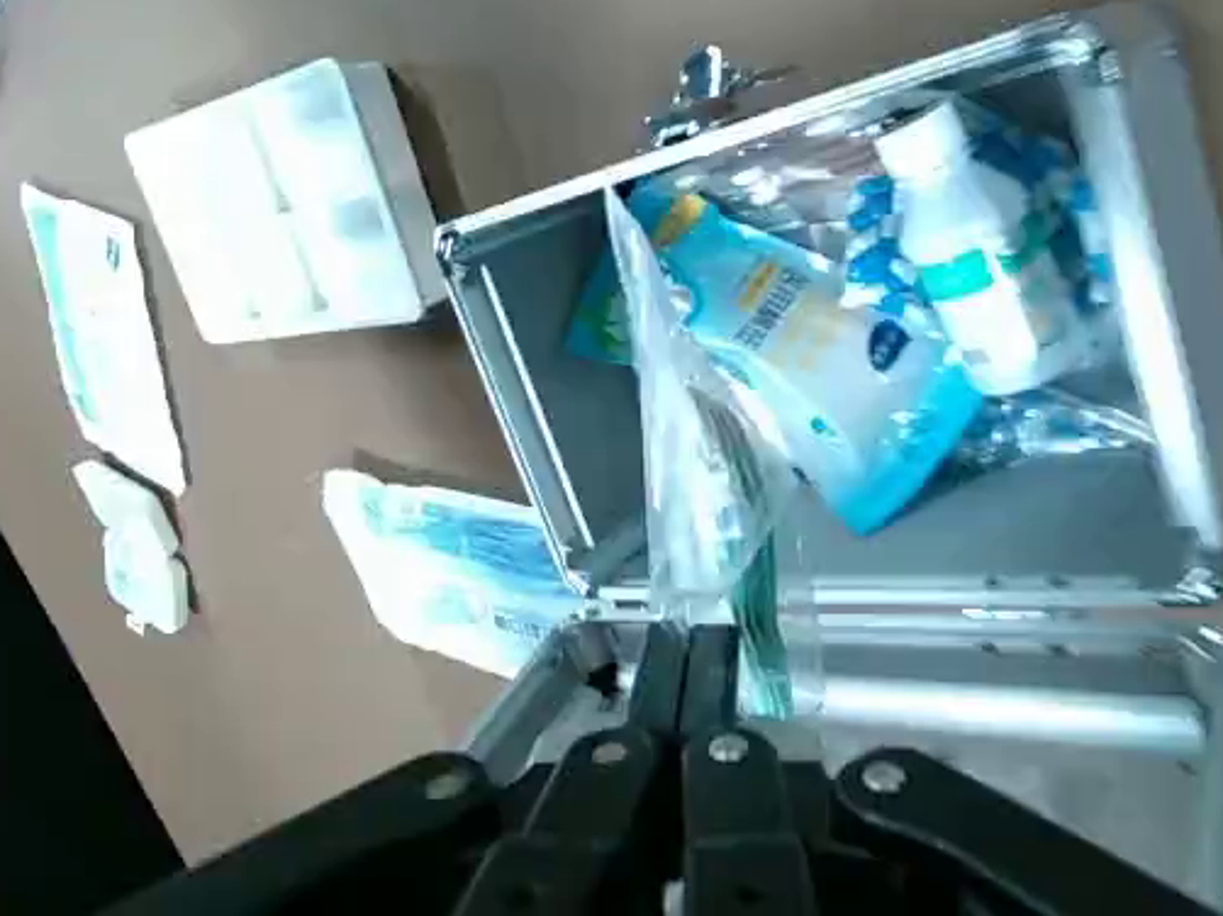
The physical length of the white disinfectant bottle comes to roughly 9.5 cm.
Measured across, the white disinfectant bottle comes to 4.6 cm.
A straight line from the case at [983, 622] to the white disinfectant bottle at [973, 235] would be 12.1 cm long.
